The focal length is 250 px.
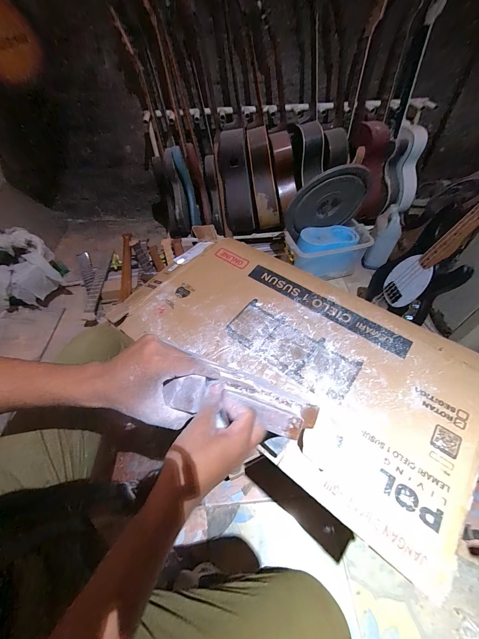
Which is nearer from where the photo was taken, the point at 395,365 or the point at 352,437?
the point at 352,437

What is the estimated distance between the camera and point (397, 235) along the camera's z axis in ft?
4.09

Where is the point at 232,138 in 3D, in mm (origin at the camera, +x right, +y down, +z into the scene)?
(-34, -898, 1243)

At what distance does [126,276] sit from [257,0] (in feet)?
4.12

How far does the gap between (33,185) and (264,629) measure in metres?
2.27

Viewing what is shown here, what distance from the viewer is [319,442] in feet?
1.79

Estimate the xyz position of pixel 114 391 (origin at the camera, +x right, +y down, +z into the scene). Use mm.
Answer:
(-139, 80, 278)

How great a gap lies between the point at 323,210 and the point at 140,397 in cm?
127.0

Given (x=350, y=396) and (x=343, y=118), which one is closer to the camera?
(x=350, y=396)

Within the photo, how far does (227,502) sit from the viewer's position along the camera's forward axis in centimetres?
83.3

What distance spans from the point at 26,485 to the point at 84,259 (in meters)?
1.39

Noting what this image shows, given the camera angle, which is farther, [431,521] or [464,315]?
[464,315]

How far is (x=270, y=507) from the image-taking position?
81.6 cm

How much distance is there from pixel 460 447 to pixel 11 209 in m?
2.48

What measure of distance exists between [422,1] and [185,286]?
1454mm

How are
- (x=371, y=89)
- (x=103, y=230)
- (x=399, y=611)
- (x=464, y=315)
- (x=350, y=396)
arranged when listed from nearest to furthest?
1. (x=350, y=396)
2. (x=399, y=611)
3. (x=464, y=315)
4. (x=371, y=89)
5. (x=103, y=230)

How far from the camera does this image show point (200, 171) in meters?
1.38

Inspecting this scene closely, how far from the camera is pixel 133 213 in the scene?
1798 mm

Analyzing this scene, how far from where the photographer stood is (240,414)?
0.29 metres

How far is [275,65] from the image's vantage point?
45.06 inches

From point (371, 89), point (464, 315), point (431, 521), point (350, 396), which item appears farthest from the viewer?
point (371, 89)

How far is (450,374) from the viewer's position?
0.60 meters

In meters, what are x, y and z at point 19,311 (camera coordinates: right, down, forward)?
(-1.116, -0.038, 1.270)
